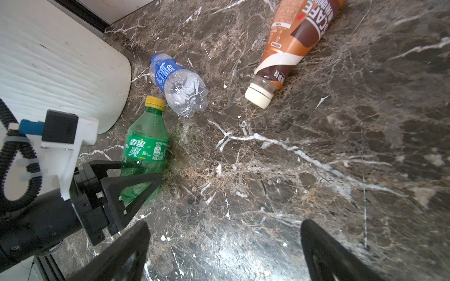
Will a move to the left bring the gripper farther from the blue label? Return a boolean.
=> false
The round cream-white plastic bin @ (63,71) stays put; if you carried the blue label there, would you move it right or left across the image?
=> left
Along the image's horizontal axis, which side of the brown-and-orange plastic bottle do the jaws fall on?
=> left
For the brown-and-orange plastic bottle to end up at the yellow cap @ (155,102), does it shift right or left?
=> left
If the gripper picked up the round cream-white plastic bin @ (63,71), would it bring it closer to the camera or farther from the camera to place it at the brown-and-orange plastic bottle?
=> closer
